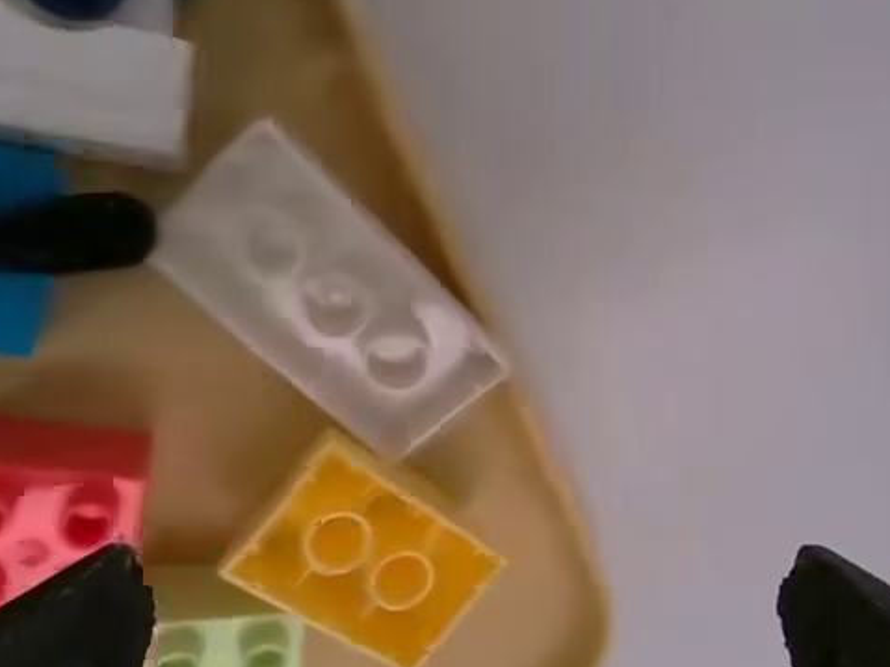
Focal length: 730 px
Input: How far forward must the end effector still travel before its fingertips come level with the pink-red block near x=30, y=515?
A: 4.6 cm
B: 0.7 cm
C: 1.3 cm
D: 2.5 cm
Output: D
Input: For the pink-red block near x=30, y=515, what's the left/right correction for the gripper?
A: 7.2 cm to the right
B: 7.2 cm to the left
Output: B
